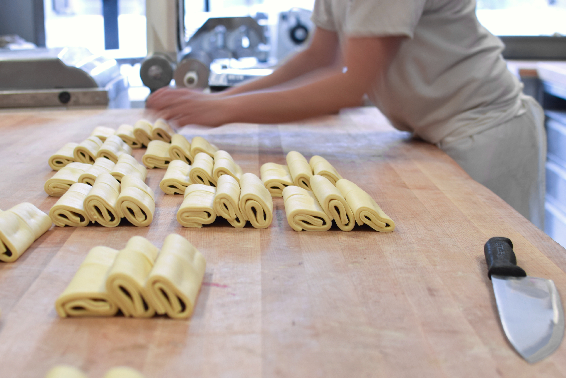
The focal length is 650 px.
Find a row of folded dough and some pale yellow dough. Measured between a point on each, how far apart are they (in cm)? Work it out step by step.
Row of folded dough: at (136, 281), depth: about 63.4 cm
Pale yellow dough: at (176, 278), depth: about 64.8 cm
Offset in the image plane: about 3.7 cm
Depth offset = 64.8 - 63.4 = 1.4 cm
Straight-line distance = sqrt(offset in the image plane^2 + depth offset^2) = sqrt(3.7^2 + 1.4^2) = 4.0 cm
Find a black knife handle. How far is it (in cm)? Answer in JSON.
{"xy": [501, 258], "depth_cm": 71.3}
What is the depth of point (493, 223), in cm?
85.6
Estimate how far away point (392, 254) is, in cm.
76.7
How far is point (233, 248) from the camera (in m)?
0.779
